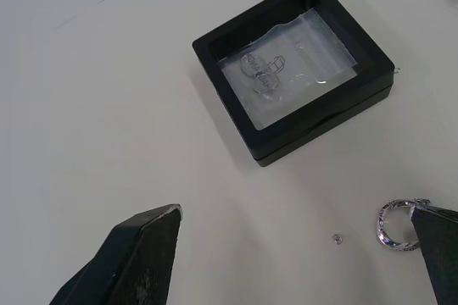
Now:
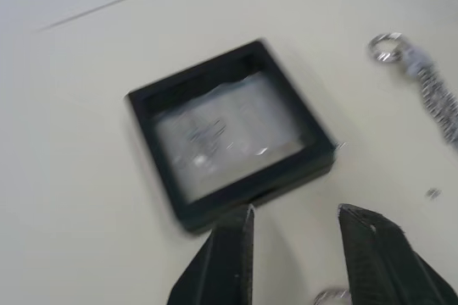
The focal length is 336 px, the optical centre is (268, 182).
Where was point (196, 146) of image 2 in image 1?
[259, 83]
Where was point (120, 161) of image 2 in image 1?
[192, 104]
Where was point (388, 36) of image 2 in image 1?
out of view
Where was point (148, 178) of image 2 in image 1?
[218, 116]
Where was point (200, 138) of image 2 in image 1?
[262, 76]
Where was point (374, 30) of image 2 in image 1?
out of view
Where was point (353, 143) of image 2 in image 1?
[410, 66]
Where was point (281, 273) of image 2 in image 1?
[347, 188]
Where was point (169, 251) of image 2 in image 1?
[244, 177]
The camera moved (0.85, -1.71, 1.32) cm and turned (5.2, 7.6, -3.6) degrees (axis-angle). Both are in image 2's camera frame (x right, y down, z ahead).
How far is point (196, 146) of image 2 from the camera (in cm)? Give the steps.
Match in image 1: (259, 83)
Lens distortion: small
With the camera's turn undone = (259, 83) rotated by (-5.2, -7.6, 3.6) degrees = (220, 113)
Disparity in y = 113 − 146 = -33 px
Pixels from centre = 113 − 182 = -69 px
Depth = (focal length × move down − pixels from centre × move ahead) ÷ disparity = (336 × (-1.71) − (-69) × 1.32) ÷ (-33) = (-574.56 − (-91.08)) ÷ (-33) = -483.48 ÷ (-33) = 14.7 cm
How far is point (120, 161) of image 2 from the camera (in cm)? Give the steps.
Match in image 1: (192, 104)
Lens distortion: small
With the camera's turn undone = (192, 104) rotated by (-5.2, -7.6, 3.6) degrees = (150, 127)
Disparity in y = 127 − 161 = -34 px
Pixels from centre = 127 − 182 = -55 px
Depth = (focal length × move down − pixels from centre × move ahead) ÷ disparity = (336 × (-1.71) − (-55) × 1.32) ÷ (-34) = (-574.56 − (-72.6)) ÷ (-34) = -501.96 ÷ (-34) = 14.8 cm
